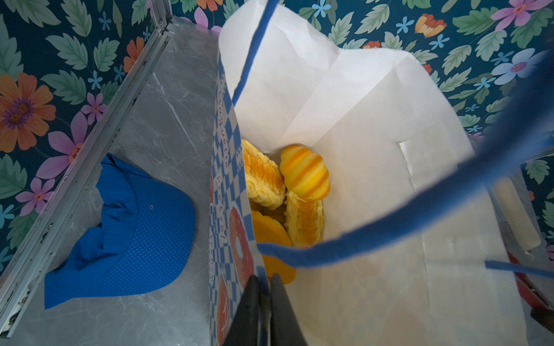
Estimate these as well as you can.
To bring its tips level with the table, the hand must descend 26.7 centimeters.
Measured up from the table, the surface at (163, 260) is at 2.0 centimeters.
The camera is 37.1 centimeters above the table.
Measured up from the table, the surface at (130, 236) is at 4.0 centimeters.
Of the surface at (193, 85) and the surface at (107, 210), the surface at (107, 210) is higher.
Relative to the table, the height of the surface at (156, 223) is 3.2 centimeters.
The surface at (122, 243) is 4.1 centimeters above the table.
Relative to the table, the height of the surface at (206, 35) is 0.0 centimeters.
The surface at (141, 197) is 3.5 centimeters above the table.
